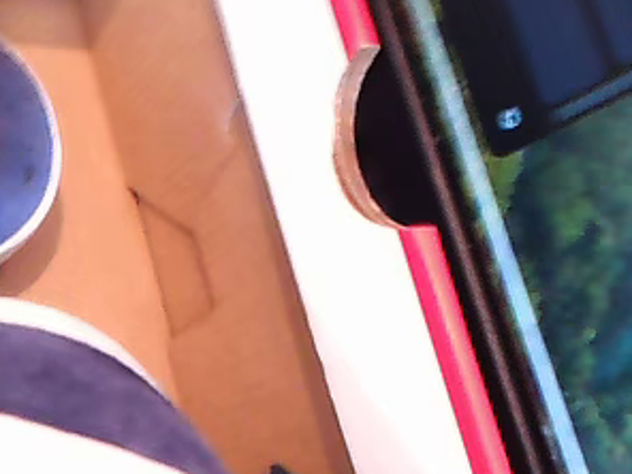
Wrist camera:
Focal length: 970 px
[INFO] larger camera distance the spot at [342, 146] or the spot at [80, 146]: spot at [80, 146]
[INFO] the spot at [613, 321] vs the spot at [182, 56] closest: spot at [613, 321]
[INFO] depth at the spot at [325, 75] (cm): 23.0
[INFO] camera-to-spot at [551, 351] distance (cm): 20.2
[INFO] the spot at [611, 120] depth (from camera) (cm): 19.3
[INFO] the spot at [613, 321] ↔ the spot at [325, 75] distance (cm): 8.5
